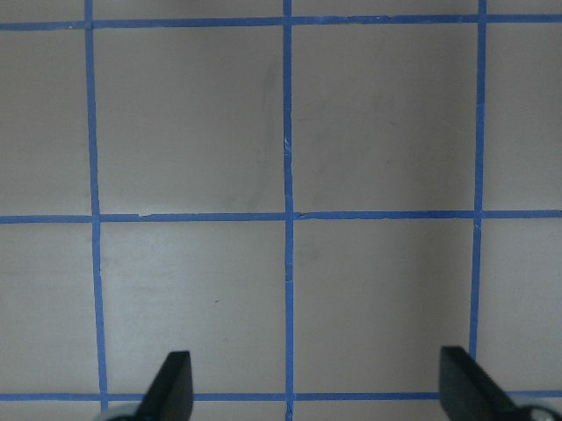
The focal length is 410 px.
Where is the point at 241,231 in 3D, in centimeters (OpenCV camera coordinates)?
(-5.3, 2.6, 52.5)

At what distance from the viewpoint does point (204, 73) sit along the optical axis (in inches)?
20.01

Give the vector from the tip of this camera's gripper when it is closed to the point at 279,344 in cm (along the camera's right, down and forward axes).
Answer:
(-1.6, 11.8, 37.7)

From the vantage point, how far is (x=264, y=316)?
534 mm

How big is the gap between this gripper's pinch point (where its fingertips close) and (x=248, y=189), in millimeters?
374

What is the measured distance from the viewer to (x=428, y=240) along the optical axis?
1.720ft

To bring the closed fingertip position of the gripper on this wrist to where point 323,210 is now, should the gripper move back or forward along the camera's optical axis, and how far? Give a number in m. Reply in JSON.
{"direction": "forward", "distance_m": 0.362}

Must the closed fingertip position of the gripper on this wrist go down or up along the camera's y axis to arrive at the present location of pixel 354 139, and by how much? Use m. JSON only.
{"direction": "up", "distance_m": 0.147}

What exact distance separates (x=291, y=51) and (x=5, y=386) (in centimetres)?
58.1

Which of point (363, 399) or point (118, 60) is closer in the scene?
point (118, 60)

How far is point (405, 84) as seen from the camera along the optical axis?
1.667 feet

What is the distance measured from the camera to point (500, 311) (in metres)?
0.531

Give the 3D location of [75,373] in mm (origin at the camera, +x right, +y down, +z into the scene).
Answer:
(-277, 217, 542)

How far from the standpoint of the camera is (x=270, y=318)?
534mm

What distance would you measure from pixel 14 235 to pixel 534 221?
66.9 cm

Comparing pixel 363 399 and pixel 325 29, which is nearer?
pixel 325 29

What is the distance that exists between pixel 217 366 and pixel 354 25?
1.539ft

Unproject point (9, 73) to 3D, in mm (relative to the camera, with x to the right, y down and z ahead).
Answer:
(-343, -173, 509)

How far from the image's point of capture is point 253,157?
20.35 inches

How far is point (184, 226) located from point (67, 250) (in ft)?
0.513

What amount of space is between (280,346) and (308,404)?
88 mm

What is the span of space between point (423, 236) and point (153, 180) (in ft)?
1.158

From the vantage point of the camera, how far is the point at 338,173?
0.518 m

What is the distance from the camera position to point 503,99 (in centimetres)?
50.9
